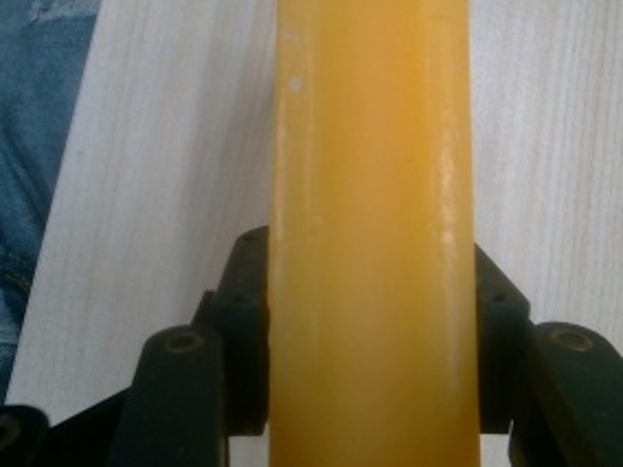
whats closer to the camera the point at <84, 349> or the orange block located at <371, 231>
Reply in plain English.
Looking at the point at <84, 349> and the orange block located at <371, 231>, the camera sits closer to the orange block located at <371, 231>.

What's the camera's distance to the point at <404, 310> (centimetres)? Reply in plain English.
The range from the camera to the point at <404, 310> is 7.0 centimetres.

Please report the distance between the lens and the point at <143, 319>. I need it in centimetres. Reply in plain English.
The estimated depth of the point at <143, 319> from the camera is 12.8 centimetres.

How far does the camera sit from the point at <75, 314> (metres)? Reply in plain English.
The point at <75, 314> appears at a camera distance of 0.127 metres.

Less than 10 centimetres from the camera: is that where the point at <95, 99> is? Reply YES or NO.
NO

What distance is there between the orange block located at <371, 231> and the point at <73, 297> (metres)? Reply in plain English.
As the crow flies, the orange block located at <371, 231> to the point at <73, 297> is 0.093 metres.

